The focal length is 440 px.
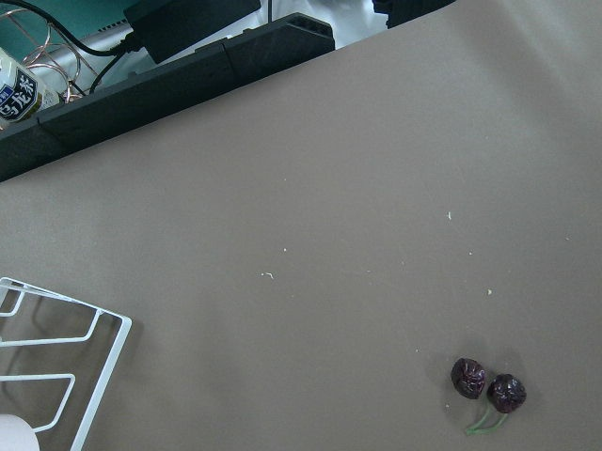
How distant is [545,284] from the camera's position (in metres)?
0.35

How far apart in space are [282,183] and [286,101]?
8.9 cm

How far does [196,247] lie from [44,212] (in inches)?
6.32

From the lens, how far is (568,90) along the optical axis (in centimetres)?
40.4

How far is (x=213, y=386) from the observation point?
14.15 inches

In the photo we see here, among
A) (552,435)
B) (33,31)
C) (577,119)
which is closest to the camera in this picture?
(552,435)

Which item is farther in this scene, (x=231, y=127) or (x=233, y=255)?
(x=231, y=127)

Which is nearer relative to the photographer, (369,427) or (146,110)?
(369,427)

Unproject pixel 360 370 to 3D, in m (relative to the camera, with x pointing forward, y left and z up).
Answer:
(0.351, -0.047, -0.114)

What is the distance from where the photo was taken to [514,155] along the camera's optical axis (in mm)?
390

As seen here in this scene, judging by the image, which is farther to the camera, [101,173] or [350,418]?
[101,173]

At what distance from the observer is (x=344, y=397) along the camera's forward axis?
34.6 cm

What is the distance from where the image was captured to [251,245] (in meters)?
0.39

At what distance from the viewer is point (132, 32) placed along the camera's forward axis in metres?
0.55

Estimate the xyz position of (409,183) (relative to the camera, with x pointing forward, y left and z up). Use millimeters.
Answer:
(393, -97, 40)

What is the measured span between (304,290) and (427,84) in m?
0.23

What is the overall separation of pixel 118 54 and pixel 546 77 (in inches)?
19.78

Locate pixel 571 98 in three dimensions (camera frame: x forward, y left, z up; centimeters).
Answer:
(40.1, -24.8, 12.0)

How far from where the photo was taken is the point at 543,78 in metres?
0.41

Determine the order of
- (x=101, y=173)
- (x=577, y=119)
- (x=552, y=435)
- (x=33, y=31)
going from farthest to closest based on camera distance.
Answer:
(x=33, y=31) > (x=101, y=173) > (x=577, y=119) > (x=552, y=435)

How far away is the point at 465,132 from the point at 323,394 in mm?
263

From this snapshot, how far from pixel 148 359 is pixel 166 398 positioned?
3.7cm

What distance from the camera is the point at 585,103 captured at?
1.304 feet
